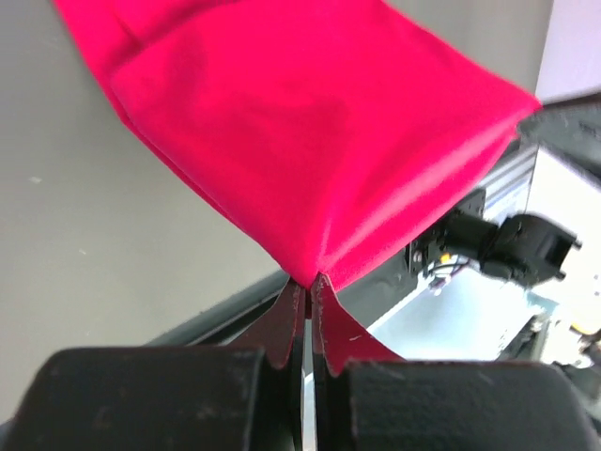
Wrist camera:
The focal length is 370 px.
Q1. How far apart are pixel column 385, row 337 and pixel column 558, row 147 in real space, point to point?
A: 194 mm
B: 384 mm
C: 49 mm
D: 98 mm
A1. B

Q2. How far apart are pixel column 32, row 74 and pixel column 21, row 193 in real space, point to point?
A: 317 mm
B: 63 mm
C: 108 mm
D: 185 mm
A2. B

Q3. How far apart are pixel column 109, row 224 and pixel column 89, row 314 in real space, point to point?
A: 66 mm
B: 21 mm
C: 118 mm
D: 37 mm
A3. A

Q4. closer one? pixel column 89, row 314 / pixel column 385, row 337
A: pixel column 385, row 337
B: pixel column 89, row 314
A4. B

